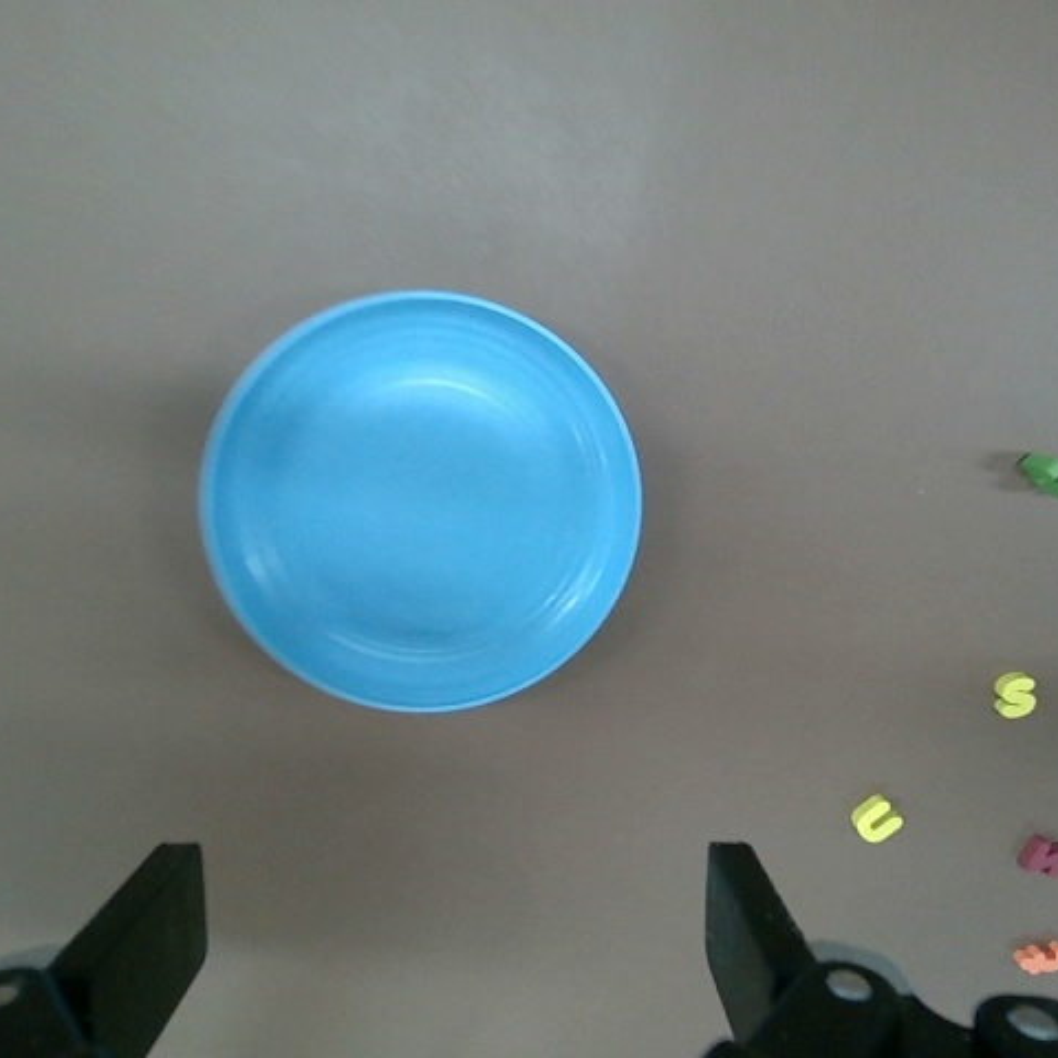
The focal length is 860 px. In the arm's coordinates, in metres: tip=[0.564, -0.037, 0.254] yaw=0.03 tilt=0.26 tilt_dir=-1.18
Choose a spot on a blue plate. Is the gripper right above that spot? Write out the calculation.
Blue plate: pixel (424, 483)
Going straight down, the gripper lands at: (439, 498)
Error right in the image ≈ -0.007 m
Error up in the image ≈ 0.007 m
Image right, in the arm's axes = (cos(yaw), sin(yaw)) = (cos(0.03), sin(0.03)) = (1.000, 0.030)
Image up, in the arm's axes = (-sin(yaw), cos(yaw)) = (-0.030, 1.000)
Move = error right * image right + error up * image up = -0.007 * (1.000, 0.030) + 0.007 * (-0.030, 1.000) = (-0.007, 0.007) m
Goal = tip + move = (0.564, -0.037) + (-0.007, 0.007) = (0.557, -0.030) m
Length of the move = sqrt((-0.007)^2 + 0.007^2) = 0.010 m
Lined up (within 0.02 m)? 0.010 < 0.02, so yes
